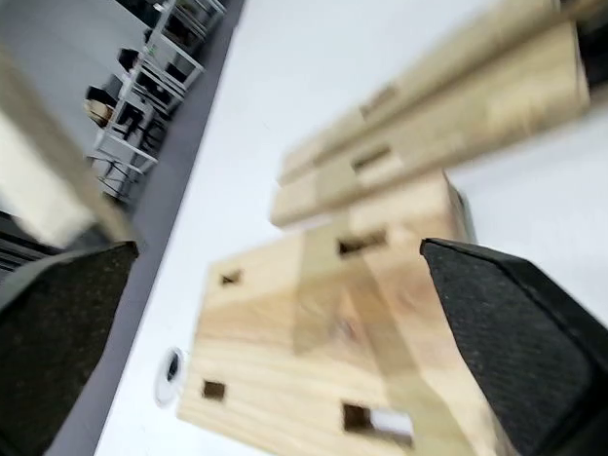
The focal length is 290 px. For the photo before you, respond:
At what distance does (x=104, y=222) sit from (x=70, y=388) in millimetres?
90

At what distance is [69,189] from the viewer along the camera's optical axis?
0.427 ft

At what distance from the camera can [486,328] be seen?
70 mm

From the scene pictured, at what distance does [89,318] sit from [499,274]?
0.10m

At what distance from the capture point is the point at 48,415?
0.06 m

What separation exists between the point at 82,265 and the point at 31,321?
1.9 cm

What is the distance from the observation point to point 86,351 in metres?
0.07

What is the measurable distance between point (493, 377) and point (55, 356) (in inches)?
3.85

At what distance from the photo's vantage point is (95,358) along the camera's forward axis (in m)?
0.08

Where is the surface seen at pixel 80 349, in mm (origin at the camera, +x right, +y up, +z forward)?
(-55, -30, 70)

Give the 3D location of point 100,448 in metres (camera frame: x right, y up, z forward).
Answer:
(-0.315, -0.343, 0.434)

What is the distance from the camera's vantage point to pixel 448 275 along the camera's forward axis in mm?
84

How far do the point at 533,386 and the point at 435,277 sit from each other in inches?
1.57

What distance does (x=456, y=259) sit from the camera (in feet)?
0.27

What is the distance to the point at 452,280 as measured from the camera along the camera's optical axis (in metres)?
0.08

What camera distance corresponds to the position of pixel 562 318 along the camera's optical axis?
5.1 cm

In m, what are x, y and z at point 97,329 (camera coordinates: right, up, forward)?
(-0.055, -0.027, 0.077)

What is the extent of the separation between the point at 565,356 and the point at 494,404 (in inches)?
1.04
